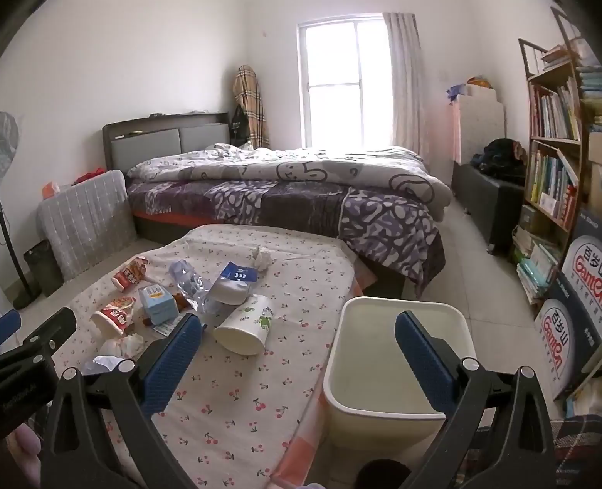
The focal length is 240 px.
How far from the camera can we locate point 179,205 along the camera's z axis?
98.6 cm

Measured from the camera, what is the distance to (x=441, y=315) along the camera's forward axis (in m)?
0.364

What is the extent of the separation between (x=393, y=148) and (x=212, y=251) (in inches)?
63.11

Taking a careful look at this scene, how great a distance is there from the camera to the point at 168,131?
68.41 inches

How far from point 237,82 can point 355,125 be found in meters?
1.504

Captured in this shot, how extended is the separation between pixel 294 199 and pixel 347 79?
2.392 m

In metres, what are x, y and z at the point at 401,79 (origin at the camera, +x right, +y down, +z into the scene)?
(1.046, -1.725, 1.870)

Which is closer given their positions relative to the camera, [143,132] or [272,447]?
[272,447]

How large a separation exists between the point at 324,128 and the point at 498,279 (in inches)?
97.50

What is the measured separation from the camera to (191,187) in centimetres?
100.3

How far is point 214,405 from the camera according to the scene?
0.745 ft

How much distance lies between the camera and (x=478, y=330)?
584 millimetres

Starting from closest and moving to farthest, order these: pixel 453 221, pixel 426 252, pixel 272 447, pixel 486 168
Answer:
pixel 272 447, pixel 426 252, pixel 486 168, pixel 453 221

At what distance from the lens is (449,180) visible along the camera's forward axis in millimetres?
2122

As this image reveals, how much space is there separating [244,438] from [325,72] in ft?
10.183

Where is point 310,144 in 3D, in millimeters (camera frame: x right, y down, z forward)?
(124, -1246, 2779)

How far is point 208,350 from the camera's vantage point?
1.020 ft

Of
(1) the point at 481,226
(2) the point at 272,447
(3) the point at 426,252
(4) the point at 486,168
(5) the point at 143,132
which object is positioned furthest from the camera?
(5) the point at 143,132

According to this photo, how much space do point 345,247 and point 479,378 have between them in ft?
1.924

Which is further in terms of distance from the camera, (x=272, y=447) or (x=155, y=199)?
(x=155, y=199)

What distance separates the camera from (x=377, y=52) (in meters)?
1.902

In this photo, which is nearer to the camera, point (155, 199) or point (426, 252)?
point (426, 252)

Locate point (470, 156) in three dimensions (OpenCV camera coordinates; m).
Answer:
(1.431, -0.749, 1.529)
